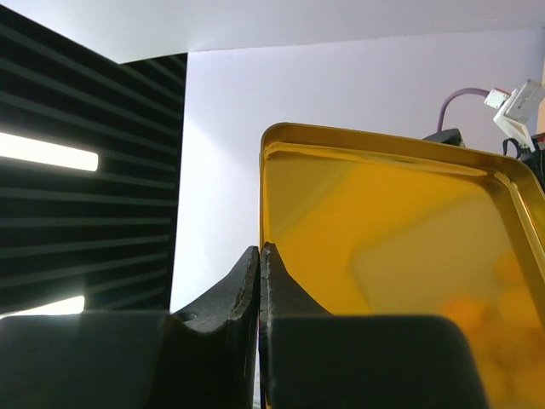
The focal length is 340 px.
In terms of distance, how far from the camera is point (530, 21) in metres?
0.750

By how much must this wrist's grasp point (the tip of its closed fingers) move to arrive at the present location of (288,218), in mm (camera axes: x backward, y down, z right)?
(-55, -12, 14)

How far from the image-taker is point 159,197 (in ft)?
8.542

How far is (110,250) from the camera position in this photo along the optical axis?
2.243 metres

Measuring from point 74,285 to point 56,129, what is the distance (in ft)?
3.021

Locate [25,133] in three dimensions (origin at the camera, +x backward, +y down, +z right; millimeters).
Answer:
(-1640, -363, -1228)

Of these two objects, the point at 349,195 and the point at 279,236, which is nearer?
the point at 279,236

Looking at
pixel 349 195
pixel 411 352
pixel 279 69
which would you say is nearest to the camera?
pixel 411 352

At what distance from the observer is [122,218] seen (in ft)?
7.513

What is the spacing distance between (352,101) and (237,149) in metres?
0.343

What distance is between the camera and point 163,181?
2611 mm

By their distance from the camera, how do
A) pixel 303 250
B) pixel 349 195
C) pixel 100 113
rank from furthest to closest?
1. pixel 100 113
2. pixel 349 195
3. pixel 303 250

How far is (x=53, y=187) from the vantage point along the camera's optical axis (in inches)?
71.29

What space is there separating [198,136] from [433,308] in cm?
92.5

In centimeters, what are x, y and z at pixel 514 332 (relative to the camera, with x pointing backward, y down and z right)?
(-18.0, 6.8, 13.0)

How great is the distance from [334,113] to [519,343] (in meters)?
0.785

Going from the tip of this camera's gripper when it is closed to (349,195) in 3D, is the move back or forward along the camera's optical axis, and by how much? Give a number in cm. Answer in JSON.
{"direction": "forward", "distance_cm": 7.3}

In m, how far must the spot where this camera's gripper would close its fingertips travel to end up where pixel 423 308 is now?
0.099

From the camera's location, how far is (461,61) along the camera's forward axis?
80.3cm

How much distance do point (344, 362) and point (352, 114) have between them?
0.908 metres

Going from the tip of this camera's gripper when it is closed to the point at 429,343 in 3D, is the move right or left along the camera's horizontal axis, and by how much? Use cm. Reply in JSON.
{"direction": "right", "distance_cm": 2.0}

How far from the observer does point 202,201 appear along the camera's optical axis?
100.8cm

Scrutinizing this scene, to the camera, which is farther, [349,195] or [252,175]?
[252,175]

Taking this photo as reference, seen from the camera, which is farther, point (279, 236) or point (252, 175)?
point (252, 175)

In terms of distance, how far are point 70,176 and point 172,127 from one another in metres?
0.909

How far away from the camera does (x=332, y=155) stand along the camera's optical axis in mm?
244

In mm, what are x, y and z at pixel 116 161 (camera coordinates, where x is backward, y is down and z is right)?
(-2165, -295, -1021)
